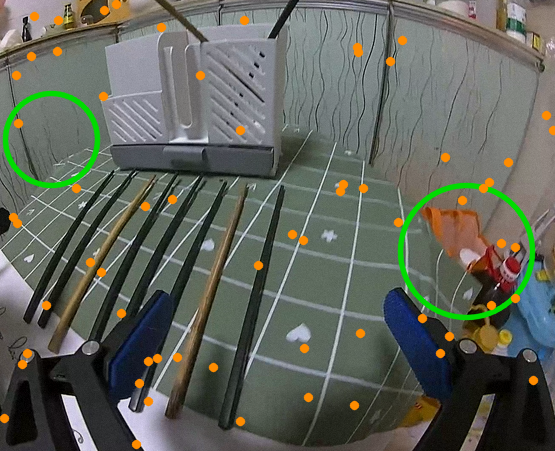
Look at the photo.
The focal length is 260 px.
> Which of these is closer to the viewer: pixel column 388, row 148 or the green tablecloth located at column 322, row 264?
The green tablecloth located at column 322, row 264
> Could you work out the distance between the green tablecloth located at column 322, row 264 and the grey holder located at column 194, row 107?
8.6in
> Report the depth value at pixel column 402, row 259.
8.2in
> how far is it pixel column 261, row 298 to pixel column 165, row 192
6.5in
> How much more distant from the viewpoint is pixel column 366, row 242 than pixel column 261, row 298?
1.7in
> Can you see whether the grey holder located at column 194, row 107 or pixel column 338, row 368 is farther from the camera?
The grey holder located at column 194, row 107
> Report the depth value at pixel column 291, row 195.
11.3in
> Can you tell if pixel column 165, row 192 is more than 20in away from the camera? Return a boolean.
False
